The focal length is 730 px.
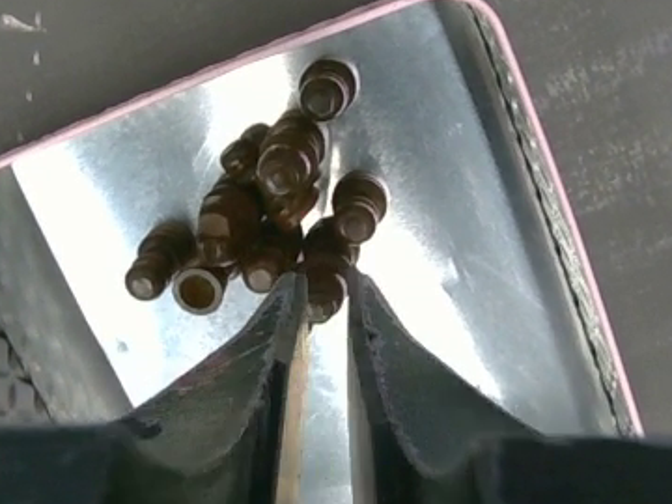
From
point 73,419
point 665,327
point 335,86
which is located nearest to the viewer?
point 335,86

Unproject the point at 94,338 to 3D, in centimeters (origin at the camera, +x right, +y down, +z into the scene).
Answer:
(-7.7, 2.7, 23.7)

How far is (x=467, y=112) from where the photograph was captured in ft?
0.665

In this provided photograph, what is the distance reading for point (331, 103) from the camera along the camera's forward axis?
17.8 centimetres

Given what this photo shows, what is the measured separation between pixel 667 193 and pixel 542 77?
5.0cm

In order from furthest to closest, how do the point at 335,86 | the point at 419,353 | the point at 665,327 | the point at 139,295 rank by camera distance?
1. the point at 665,327
2. the point at 139,295
3. the point at 335,86
4. the point at 419,353

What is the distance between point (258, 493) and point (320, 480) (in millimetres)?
184

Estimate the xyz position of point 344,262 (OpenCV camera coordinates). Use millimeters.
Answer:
(2, 2, 190)

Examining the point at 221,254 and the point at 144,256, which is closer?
the point at 221,254

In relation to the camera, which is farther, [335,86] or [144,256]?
[144,256]

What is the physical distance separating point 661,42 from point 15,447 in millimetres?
202

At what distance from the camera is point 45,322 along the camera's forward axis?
0.773 ft

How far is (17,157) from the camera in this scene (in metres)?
0.190

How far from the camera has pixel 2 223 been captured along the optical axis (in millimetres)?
224

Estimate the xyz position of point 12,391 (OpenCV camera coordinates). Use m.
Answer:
(-0.102, 0.043, 0.234)

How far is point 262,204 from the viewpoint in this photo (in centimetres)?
19.1

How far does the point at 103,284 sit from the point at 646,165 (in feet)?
0.548

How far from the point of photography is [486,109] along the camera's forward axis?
0.202 metres

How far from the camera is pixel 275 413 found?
88mm

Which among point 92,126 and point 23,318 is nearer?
point 92,126

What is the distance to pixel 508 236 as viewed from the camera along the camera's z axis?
0.214m

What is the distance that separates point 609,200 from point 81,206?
158 millimetres

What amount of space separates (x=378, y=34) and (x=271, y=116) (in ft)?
0.126
